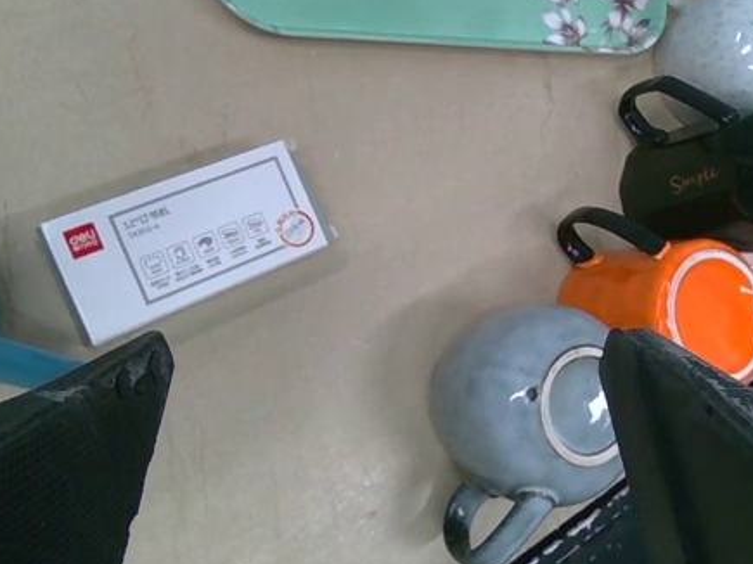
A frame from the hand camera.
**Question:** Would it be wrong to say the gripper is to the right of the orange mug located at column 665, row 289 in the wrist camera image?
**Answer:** Yes.

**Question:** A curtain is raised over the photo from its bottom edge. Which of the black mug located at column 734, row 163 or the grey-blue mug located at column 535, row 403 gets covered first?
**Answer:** The grey-blue mug.

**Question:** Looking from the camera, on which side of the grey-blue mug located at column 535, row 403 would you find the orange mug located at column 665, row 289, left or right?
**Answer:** Right.

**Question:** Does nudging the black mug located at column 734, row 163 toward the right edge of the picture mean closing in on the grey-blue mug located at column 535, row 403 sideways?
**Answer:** No.

